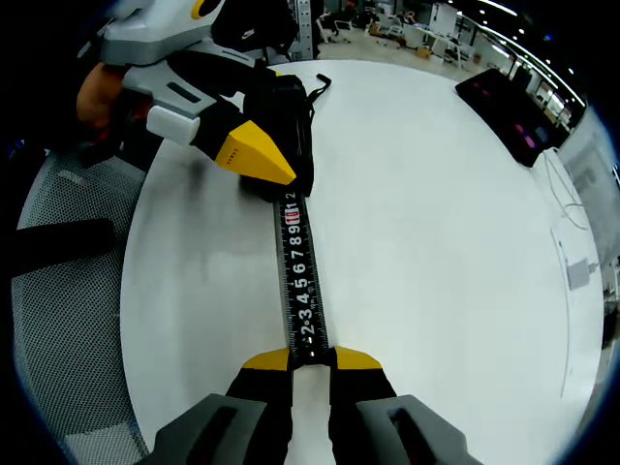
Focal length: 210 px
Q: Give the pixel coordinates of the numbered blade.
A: (298,280)
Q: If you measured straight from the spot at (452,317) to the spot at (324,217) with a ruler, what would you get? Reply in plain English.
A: Around 13.1 cm, point to point.
